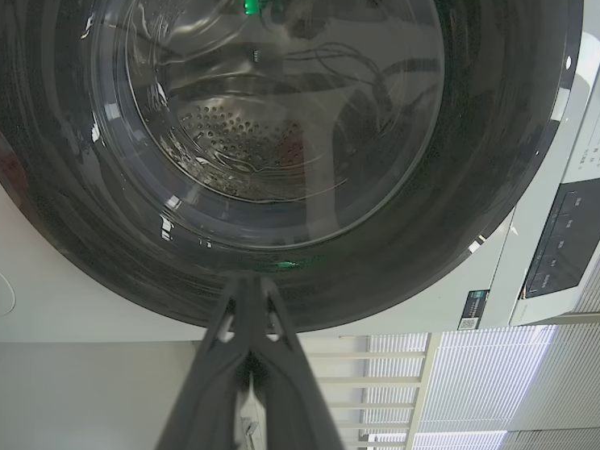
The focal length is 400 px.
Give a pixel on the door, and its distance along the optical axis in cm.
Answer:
(11, 141), 31.4 cm

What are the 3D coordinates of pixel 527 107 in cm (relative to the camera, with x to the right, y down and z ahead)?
(17.3, -9.0, 31.5)

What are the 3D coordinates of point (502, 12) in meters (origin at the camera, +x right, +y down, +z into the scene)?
(0.143, -0.151, 0.286)

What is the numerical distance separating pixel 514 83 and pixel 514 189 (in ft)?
0.30

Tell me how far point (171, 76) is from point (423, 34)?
0.740 feet

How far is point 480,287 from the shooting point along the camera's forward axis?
1.574ft

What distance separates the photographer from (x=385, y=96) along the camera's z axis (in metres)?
0.37

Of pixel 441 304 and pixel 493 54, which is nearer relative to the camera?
pixel 493 54

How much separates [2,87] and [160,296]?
0.792 ft

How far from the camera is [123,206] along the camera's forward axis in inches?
14.59

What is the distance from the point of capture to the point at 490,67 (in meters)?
0.31

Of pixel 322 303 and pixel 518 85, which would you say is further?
pixel 322 303

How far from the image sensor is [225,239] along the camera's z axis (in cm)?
42.0

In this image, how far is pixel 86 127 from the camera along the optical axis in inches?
13.14

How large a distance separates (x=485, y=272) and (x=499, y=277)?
0.068 feet

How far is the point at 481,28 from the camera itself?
11.93 inches

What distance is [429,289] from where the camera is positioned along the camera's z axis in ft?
1.55
